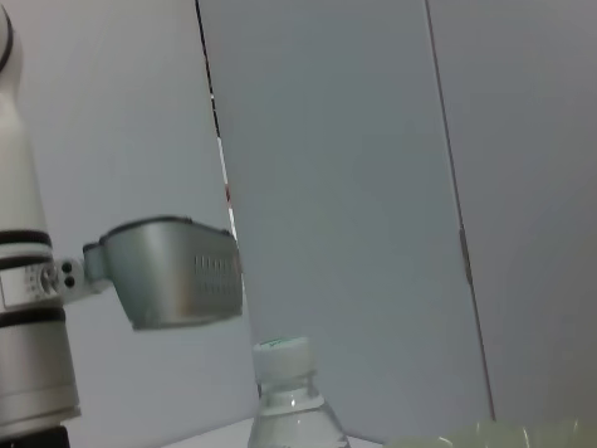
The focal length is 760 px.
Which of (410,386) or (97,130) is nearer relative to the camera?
(410,386)

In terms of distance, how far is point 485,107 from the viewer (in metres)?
0.609

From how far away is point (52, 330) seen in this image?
13.65 inches

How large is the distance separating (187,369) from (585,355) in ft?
1.700

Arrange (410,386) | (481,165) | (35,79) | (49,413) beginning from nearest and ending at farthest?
(49,413) → (481,165) → (410,386) → (35,79)

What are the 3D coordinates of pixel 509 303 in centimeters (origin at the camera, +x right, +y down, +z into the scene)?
(17.1, 6.5, 62.0)

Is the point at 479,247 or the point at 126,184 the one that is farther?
the point at 126,184

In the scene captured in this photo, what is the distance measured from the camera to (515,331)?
620 mm

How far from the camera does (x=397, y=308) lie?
73.7 centimetres

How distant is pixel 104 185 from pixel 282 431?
0.567m

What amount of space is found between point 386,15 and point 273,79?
0.200 meters

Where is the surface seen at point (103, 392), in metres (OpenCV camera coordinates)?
(-0.227, 0.196, 0.890)

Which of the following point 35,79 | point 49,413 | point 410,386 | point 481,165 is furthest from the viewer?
point 35,79

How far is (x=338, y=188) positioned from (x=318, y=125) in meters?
0.071

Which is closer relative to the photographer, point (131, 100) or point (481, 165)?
point (481, 165)

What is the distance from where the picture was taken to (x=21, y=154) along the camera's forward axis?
14.25 inches

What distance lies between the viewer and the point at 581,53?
0.533 metres

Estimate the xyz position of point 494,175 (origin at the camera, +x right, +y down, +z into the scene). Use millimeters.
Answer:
(157, -39, 613)

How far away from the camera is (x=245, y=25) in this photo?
88.1 centimetres

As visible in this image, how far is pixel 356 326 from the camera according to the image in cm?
79.8

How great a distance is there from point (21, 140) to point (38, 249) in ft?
0.185

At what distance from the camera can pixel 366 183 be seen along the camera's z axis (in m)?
0.747

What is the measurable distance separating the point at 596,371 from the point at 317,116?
0.375 metres
